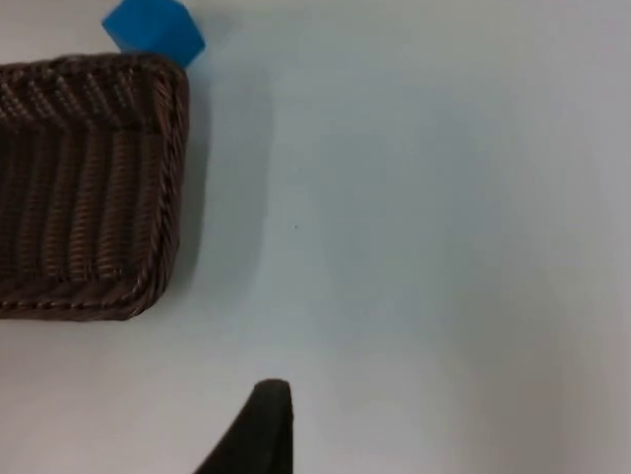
How distant is point <596, 461> from point <534, 179> (centimeters)?
Answer: 18.2 cm
Distance of point <330, 198> relative to point <482, 27> (centimeters)?
Answer: 17.7 cm
Is point <410, 117> at less than 19 cm from the camera?
Answer: no
